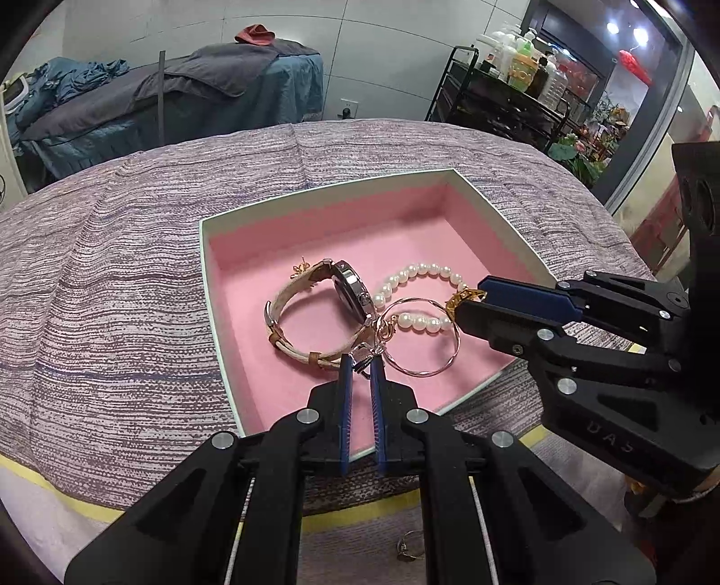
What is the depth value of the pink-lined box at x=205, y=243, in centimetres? I'd say 14.0 cm.
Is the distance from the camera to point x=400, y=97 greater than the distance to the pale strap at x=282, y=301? Yes
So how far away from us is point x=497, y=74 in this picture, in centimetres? About 54.2 cm from the camera.
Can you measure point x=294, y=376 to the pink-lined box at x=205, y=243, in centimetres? Best guess: 9.2 cm.
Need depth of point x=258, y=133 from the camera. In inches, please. It's about 11.8 in away.
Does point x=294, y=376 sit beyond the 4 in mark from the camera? Yes
